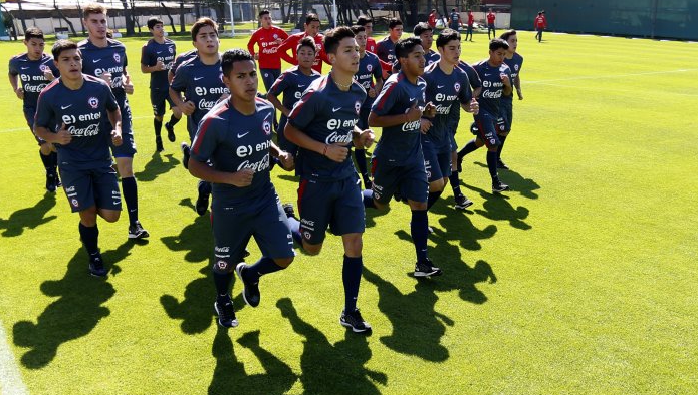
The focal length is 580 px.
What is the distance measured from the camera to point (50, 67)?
908 centimetres

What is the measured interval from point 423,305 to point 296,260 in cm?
173

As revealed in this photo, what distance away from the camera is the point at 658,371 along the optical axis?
15.3 ft

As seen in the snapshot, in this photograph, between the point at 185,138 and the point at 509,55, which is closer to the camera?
the point at 509,55

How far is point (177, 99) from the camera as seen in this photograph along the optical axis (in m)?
7.86

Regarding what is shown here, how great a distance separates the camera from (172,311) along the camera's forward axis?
219 inches

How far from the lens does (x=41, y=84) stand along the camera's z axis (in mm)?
9142

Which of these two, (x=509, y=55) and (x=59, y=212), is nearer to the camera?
(x=59, y=212)

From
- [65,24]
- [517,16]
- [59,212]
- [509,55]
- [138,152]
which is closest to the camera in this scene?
[59,212]

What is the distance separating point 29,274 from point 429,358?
4.44 metres

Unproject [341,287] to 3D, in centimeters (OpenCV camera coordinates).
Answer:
(-7, 94, 609)

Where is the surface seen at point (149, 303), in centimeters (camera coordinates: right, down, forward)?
(-197, 104, 571)

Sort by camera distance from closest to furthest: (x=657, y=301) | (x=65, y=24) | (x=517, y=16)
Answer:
1. (x=657, y=301)
2. (x=517, y=16)
3. (x=65, y=24)

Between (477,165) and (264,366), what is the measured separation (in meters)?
7.22

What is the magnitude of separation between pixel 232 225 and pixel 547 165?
24.8ft

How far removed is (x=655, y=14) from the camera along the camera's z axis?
45.9m

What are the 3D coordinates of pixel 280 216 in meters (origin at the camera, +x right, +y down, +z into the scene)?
(-0.60, 0.16, 5.07)

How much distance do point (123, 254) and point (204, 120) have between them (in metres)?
3.08

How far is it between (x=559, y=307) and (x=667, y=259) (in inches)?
79.9

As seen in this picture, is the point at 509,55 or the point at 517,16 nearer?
the point at 509,55

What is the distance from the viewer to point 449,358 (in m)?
4.81

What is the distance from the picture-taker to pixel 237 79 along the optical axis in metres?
4.56

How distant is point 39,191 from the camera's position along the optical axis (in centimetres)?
918
